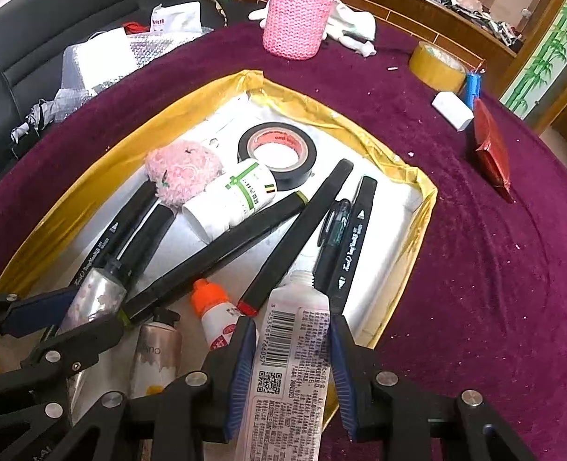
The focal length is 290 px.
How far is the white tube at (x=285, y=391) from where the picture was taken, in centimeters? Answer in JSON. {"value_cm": 9.9}
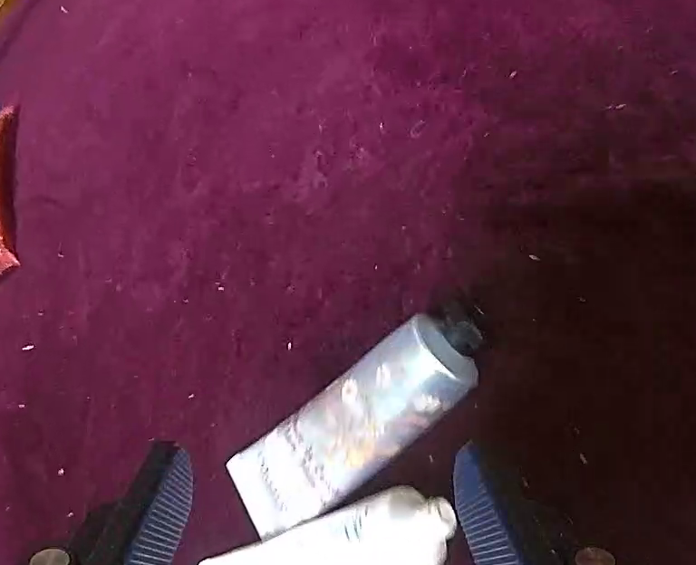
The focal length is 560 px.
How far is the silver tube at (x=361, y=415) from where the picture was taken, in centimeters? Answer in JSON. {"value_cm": 14.7}
